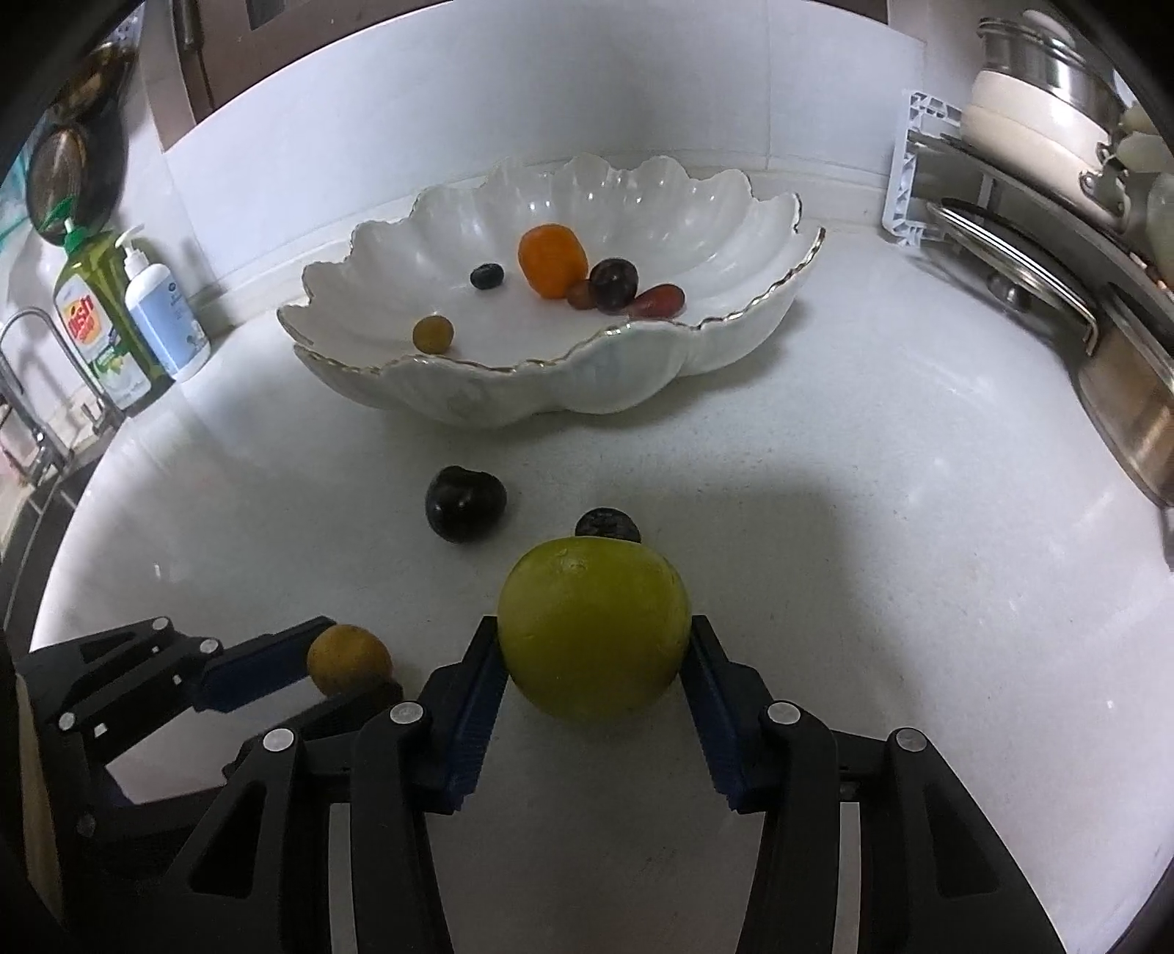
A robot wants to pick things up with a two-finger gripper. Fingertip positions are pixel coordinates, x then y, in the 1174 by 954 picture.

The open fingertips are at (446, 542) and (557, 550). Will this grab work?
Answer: No

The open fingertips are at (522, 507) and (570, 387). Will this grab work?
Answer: No

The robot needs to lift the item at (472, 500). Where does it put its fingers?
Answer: [[414, 553], [532, 484]]

